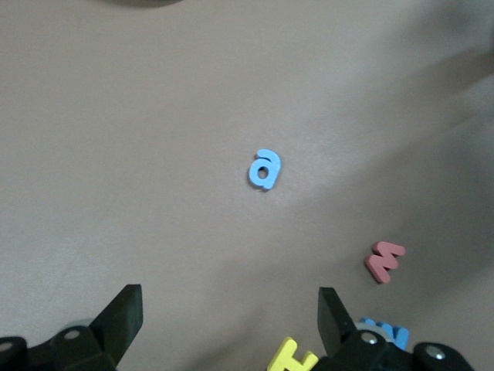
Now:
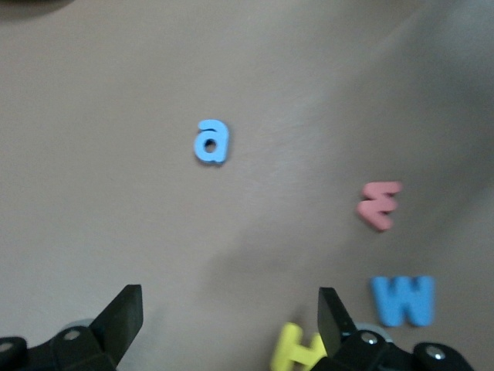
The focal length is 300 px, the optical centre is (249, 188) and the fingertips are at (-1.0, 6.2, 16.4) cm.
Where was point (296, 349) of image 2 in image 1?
[292, 361]
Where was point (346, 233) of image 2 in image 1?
[351, 276]
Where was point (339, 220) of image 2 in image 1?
[349, 264]
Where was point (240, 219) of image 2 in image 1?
[270, 241]
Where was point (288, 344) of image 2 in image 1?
[285, 355]
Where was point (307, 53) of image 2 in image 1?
[362, 117]
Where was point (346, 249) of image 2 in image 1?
[348, 289]
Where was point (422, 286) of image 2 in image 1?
[400, 336]
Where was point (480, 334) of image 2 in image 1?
out of view
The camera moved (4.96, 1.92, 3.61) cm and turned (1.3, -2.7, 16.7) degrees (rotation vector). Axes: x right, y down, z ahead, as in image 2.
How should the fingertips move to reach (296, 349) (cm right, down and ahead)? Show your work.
Same point in image 1: (292, 361)
Lens distortion: small
Corrected for the turn = (292, 361) rotated by (-1.3, 2.7, -16.7) degrees = (357, 350)
Parallax in x = 357 − 296 = 61 px
Pixels from centre = 357 − 249 = 108 px
Depth = (focal length × move right − pixels from centre × move ahead) ÷ parallax = (300 × 4.96 − 108 × 3.61) ÷ 61 = (1488 − 389.88) ÷ 61 = 1098.12 ÷ 61 = 18.0 cm
Right of the camera = (x − centre x) × depth ÷ focal length = (296 − 249) × 18.0 ÷ 300 = 2.8 cm
Down from the camera = (y − centre y) × depth ÷ focal length = (349 − 188) × 18.0 ÷ 300 = 9.7 cm
Offset = (right, down, depth) − fingertips = (2.8, 9.7, 18.0) − (-1.0, 6.2, 16.4) = (3.8, 3.5, 1.6) cm
Would closing now pinch that exact spot? no
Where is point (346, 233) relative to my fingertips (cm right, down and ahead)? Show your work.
Same point in image 1: (351, 276)
Lens distortion: small
Corrected for the turn = (351, 276) rotated by (-1.3, 2.7, -16.7) degrees = (390, 249)
Parallax in x = 390 − 346 = 44 px
Pixels from centre = 390 − 249 = 141 px
Depth = (focal length × move right − pixels from centre × move ahead) ÷ parallax = (300 × 4.96 − 141 × 3.61) ÷ 44 = (1488 − 509.01) ÷ 44 = 978.99 ÷ 44 = 22.2 cm
Right of the camera = (x − centre x) × depth ÷ focal length = (346 − 249) × 22.2 ÷ 300 = 7.2 cm
Down from the camera = (y − centre y) × depth ÷ focal length = (233 − 188) × 22.2 ÷ 300 = 3.3 cm
Offset = (right, down, depth) − fingertips = (7.2, 3.3, 22.2) − (-1.0, 6.2, 16.4) = (8.2, -2.9, 5.8) cm
Would closing now pinch that exact spot? no
